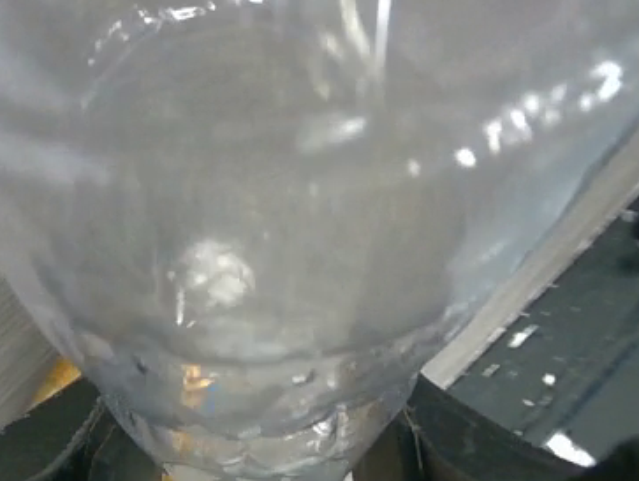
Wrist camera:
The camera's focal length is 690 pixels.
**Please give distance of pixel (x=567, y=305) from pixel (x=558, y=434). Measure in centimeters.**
7 cm

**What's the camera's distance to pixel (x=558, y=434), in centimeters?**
37 cm

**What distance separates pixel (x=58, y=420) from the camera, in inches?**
4 in

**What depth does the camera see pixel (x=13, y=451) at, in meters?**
0.08 m

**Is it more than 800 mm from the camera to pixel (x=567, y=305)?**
no

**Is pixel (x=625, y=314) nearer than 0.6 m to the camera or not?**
yes

